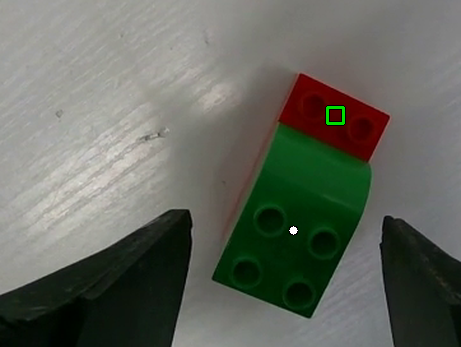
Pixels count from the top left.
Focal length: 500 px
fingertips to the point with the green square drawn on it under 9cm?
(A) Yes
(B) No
(A) Yes

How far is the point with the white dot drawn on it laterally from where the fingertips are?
Right: 0.3cm

